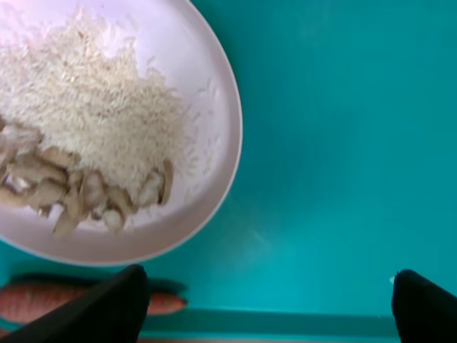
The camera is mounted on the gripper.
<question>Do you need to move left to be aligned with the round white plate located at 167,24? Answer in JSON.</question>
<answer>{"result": true}</answer>
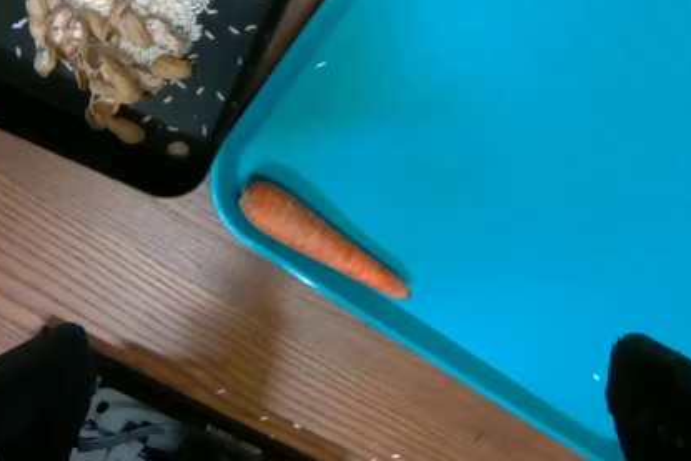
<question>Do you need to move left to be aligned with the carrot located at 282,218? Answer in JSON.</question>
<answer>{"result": true}</answer>
